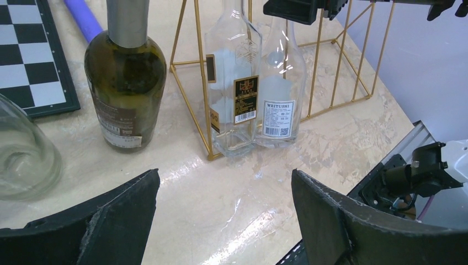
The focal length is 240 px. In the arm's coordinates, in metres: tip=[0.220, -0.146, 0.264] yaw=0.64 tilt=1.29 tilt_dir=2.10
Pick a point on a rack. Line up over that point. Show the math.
Rack: pixel (205, 94)
Where the gripper would land: (170, 214)
Offset right in the picture ~ 0.019 m
Offset up in the picture ~ 0.161 m
Picture right, in the arm's axes = (cos(yaw), sin(yaw)) = (cos(0.64), sin(0.64)) = (0.802, 0.597)
Picture up, in the arm's axes = (-sin(yaw), cos(yaw)) = (-0.597, 0.802)
Move = offset right * picture right + offset up * picture up = 0.019 * (0.802, 0.597) + 0.161 * (-0.597, 0.802) = (-0.081, 0.140) m
Target = tip + move = (0.220, -0.146) + (-0.081, 0.140) = (0.139, -0.006) m
Length of the move = sqrt((-0.081)**2 + 0.140**2) = 0.162 m
Already lined up (within 0.02 m)? 0.162 >= 0.02, so no
